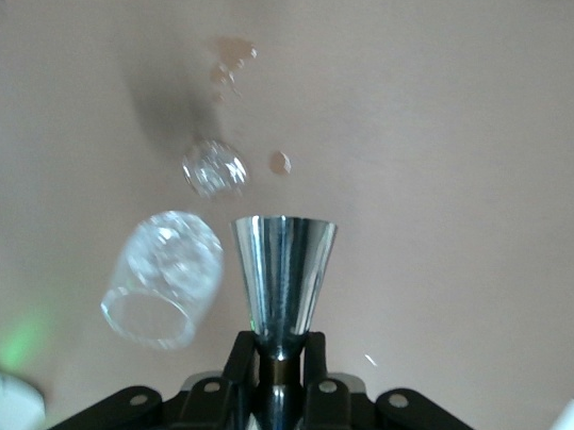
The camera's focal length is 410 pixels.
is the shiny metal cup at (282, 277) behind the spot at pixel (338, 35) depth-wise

No.

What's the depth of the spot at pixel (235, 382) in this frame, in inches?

4.9

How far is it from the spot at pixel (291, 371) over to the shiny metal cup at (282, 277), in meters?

0.033

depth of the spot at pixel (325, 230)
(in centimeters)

14.1

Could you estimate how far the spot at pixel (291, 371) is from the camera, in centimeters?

13.9

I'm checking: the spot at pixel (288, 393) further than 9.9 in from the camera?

No.

